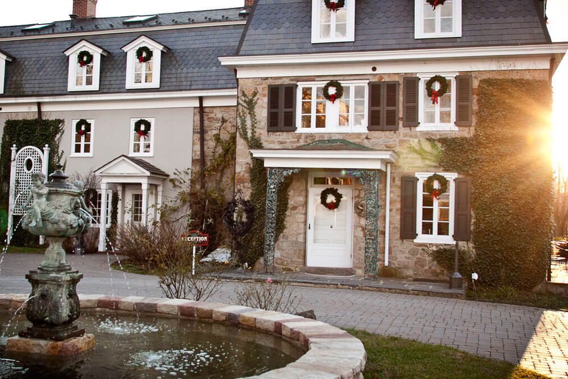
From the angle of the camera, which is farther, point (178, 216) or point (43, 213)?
point (178, 216)

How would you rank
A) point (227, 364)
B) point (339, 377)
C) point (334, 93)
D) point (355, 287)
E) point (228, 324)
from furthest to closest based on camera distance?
point (334, 93) > point (355, 287) > point (228, 324) > point (227, 364) > point (339, 377)

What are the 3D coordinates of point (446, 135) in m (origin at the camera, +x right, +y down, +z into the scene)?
(4.36, -1.45, 15.23)

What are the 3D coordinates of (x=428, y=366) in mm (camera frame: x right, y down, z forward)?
(1565, 1923, 6218)

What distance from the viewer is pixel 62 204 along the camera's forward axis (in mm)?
5187

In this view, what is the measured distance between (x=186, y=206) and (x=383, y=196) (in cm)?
689

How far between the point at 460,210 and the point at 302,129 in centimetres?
480

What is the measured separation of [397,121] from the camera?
15464 mm

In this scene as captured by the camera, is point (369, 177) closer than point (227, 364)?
No

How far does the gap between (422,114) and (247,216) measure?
564 cm

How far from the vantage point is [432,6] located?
15628 millimetres

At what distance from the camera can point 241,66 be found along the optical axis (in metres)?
16.4

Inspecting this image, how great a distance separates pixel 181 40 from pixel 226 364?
17023 mm

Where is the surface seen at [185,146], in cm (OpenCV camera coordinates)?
(-347, -151, 1923)

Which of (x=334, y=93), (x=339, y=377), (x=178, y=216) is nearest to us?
(x=339, y=377)

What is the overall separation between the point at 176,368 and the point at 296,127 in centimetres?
1167

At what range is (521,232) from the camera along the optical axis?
14.6 m

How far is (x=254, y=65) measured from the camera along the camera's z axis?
53.3 ft

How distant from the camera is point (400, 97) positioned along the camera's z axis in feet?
50.9

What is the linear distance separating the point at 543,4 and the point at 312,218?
9.98m

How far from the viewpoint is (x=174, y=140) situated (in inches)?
762

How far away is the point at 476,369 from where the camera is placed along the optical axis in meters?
6.23
